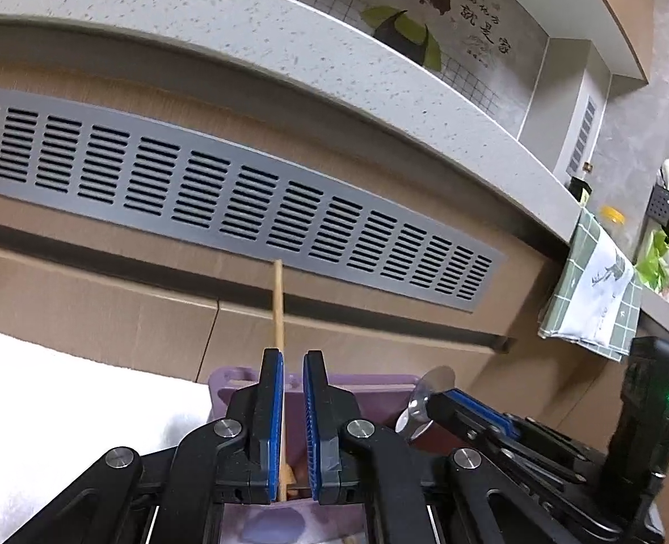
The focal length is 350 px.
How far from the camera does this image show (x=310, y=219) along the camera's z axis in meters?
0.272

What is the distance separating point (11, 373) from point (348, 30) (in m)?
0.370

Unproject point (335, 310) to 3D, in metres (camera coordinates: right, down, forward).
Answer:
(0.001, 0.037, 0.332)

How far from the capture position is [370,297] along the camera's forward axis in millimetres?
332

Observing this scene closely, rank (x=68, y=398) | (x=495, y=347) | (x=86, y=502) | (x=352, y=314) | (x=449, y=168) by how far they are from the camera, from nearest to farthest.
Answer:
(x=86, y=502) < (x=68, y=398) < (x=449, y=168) < (x=352, y=314) < (x=495, y=347)

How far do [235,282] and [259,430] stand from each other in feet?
0.717

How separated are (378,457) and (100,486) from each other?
58mm

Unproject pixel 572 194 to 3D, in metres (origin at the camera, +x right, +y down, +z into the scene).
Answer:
(0.758, -0.234, 0.891)

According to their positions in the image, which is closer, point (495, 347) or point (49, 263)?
point (49, 263)

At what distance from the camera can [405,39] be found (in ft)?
2.466

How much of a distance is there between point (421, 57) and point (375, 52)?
753 millimetres

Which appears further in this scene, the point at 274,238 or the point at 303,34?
the point at 274,238

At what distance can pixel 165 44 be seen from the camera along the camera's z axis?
173 mm

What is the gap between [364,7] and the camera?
2.224 ft

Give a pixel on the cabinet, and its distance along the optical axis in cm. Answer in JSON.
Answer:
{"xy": [33, 276], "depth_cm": 20.6}

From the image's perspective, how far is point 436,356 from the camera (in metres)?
0.418

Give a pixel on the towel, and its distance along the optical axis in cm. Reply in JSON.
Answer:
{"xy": [62, 423], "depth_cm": 18.5}

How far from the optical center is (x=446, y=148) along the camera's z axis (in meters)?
0.258

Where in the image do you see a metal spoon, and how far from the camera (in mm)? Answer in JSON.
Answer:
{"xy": [433, 384], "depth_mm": 261}

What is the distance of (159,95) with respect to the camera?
0.621 ft
